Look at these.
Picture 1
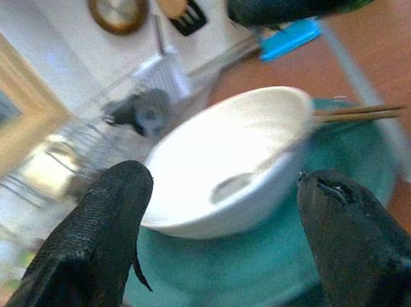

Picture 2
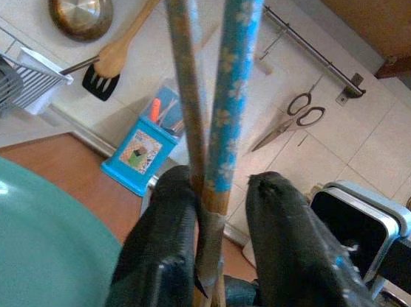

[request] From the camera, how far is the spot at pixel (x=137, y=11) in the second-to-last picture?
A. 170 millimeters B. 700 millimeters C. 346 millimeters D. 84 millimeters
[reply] B. 700 millimeters
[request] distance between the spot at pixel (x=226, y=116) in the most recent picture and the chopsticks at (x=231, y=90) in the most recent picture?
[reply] 7 millimeters
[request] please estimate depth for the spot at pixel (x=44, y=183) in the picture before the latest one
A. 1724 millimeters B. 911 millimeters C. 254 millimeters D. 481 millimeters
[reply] D. 481 millimeters
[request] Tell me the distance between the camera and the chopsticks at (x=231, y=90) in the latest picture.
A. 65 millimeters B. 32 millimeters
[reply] A. 65 millimeters
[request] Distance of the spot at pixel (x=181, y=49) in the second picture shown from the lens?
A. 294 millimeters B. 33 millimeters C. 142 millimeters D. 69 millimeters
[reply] D. 69 millimeters
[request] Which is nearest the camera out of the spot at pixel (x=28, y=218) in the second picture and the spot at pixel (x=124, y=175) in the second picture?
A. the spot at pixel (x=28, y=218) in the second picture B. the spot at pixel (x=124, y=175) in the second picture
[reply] A. the spot at pixel (x=28, y=218) in the second picture
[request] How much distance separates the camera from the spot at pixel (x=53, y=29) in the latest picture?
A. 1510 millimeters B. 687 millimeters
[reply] B. 687 millimeters
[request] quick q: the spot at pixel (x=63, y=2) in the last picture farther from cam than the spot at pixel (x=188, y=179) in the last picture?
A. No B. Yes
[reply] B. Yes
